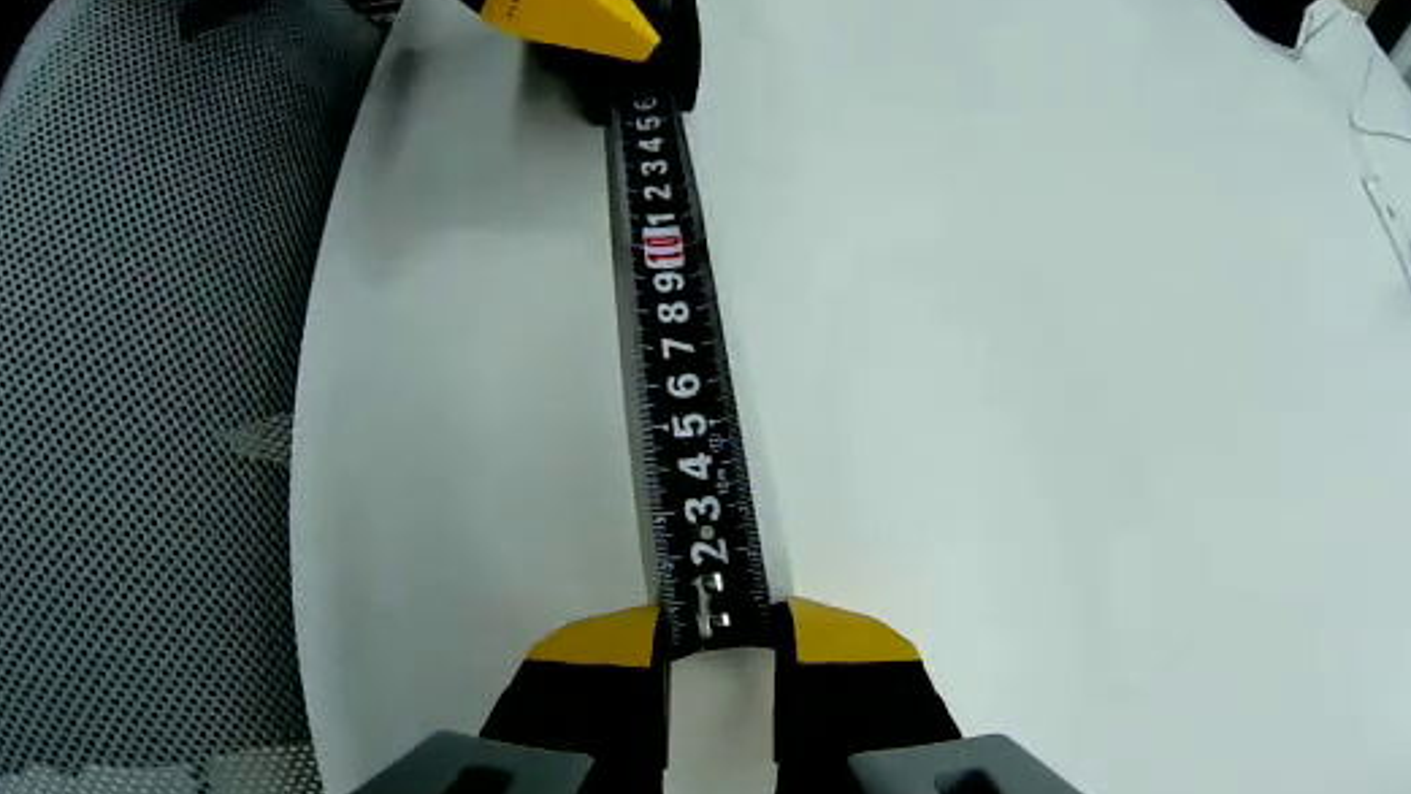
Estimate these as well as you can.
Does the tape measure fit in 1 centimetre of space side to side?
no

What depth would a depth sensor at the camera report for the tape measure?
~12.0 centimetres

